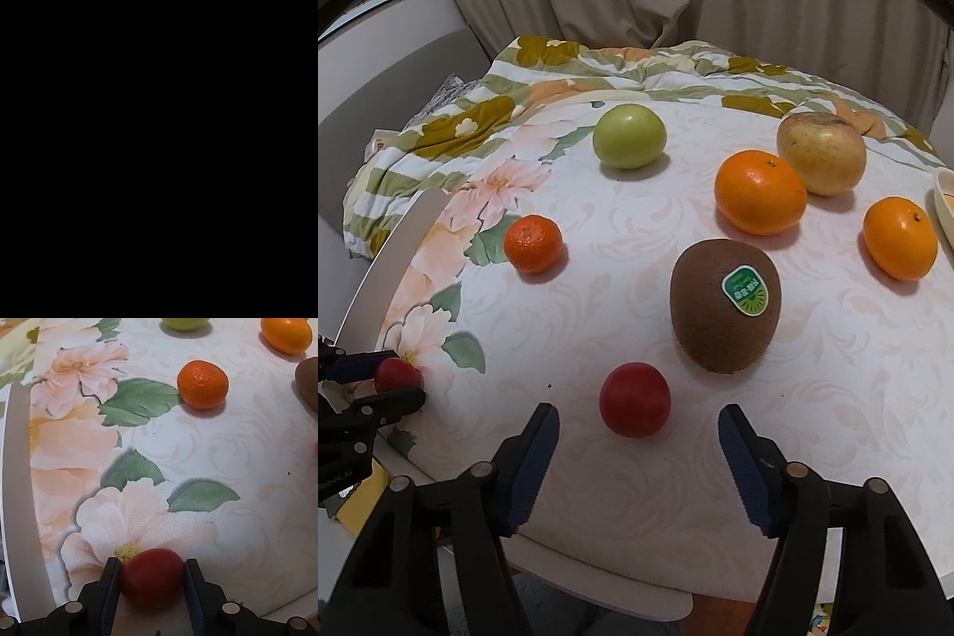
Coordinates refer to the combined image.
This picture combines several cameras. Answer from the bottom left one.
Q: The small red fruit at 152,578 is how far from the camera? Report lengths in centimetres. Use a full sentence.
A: The camera is separated from the small red fruit at 152,578 by 10.0 centimetres.
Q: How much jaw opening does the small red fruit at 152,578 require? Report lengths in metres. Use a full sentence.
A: To grasp the small red fruit at 152,578, the gripper must open about 0.031 metres.
